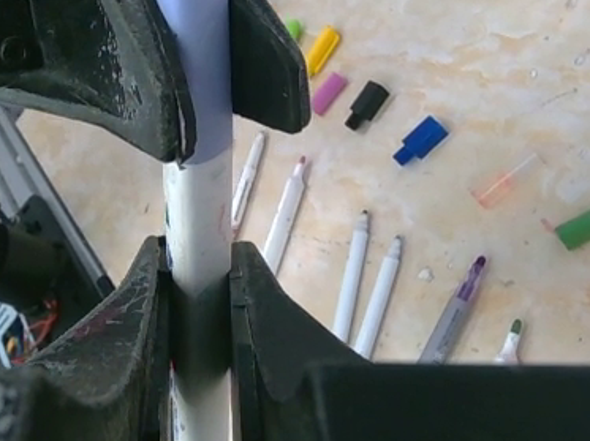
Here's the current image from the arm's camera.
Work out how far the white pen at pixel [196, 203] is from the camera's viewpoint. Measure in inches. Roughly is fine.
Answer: 4in
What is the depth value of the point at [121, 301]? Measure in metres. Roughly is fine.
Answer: 0.10m
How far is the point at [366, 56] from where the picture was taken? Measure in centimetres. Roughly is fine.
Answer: 43cm
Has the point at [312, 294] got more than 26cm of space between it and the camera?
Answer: yep
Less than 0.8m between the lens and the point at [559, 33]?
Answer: yep
